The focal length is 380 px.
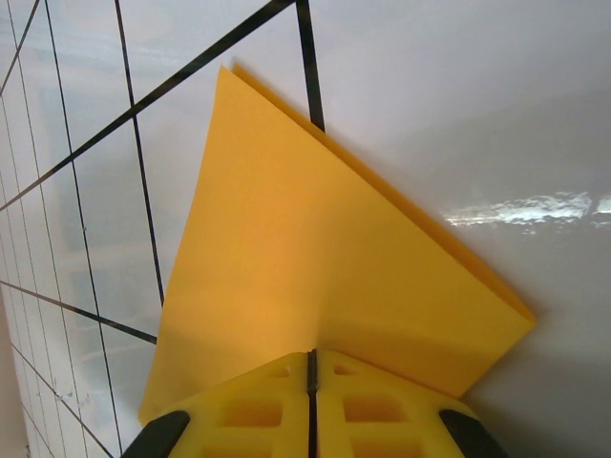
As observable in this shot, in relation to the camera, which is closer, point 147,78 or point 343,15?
point 343,15

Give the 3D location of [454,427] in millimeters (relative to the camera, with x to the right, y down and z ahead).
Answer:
(23, 30, 57)

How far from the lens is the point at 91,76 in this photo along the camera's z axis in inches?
7.28

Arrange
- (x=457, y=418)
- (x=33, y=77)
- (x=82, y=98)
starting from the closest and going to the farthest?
(x=457, y=418) < (x=82, y=98) < (x=33, y=77)

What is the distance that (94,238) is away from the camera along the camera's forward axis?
0.707 feet

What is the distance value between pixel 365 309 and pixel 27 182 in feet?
1.199

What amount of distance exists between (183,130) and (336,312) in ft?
0.271

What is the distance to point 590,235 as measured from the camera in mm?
53

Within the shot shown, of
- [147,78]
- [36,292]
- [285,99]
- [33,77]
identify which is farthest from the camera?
[36,292]

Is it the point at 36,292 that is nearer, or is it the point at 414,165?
the point at 414,165

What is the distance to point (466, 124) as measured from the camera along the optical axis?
6.3 cm

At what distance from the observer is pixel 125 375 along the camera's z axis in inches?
8.30

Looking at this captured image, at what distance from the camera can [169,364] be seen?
6.31 inches

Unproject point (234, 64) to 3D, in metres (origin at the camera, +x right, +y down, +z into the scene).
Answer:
(-0.020, -0.047, 0.104)

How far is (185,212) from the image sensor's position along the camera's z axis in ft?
0.444

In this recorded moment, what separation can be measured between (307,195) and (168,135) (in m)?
0.073

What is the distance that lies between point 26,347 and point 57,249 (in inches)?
11.60

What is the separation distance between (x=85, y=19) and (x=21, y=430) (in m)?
0.728

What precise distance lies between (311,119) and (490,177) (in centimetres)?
4.2

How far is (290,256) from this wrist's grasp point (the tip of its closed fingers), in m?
0.029

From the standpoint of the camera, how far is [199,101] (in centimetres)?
11.9

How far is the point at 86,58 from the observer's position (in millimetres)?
186

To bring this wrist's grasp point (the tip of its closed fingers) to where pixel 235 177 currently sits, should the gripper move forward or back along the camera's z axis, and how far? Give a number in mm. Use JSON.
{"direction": "forward", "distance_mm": 17}

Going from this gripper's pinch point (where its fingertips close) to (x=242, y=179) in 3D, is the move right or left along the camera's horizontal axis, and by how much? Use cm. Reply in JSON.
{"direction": "left", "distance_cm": 2.0}

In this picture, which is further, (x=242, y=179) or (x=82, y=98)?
(x=82, y=98)

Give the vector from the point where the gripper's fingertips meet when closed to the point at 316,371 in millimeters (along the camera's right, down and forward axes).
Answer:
(0, -6, -16)

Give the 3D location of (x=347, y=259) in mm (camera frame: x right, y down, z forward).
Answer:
(10, 6, 85)
